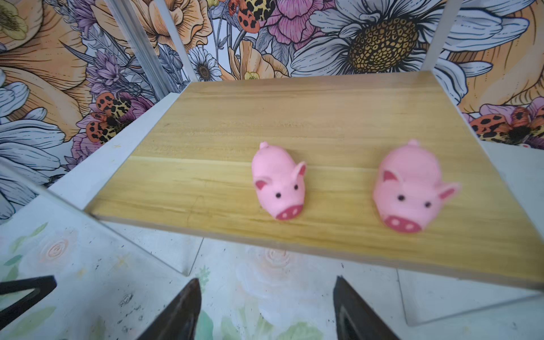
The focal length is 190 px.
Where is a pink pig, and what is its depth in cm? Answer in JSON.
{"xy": [412, 194], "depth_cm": 9.4}
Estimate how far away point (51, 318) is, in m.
0.263
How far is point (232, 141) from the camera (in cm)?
17.8
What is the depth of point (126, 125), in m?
0.599
